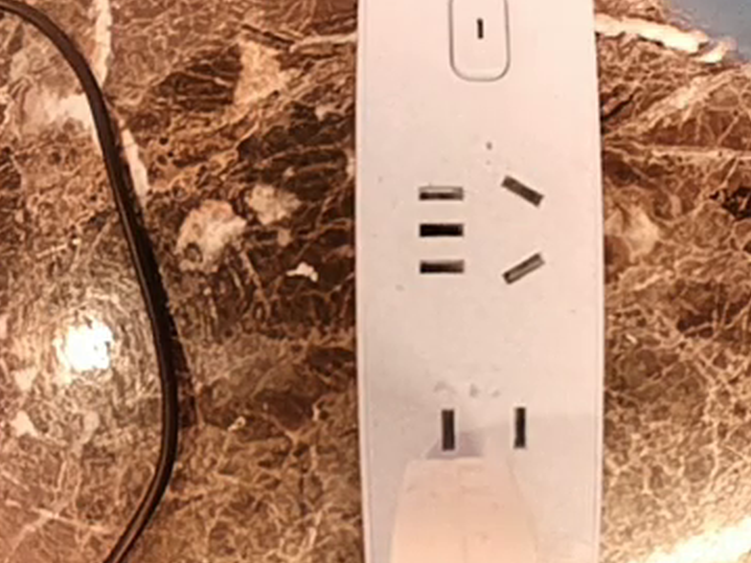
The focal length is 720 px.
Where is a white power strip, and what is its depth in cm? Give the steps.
Position in the image: (482, 291)
Edge pixels: (357, 277), (600, 274)
Apparent span = sqrt((600 - 357)^2 + (277 - 274)^2) = 243 px
Real span ≈ 4.3 cm
Depth = focal length * real span / apparent span = 720 * 4.3 / 243 = 12.7 cm
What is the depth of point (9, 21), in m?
0.141
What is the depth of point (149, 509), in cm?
14.1
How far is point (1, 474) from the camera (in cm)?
14.3
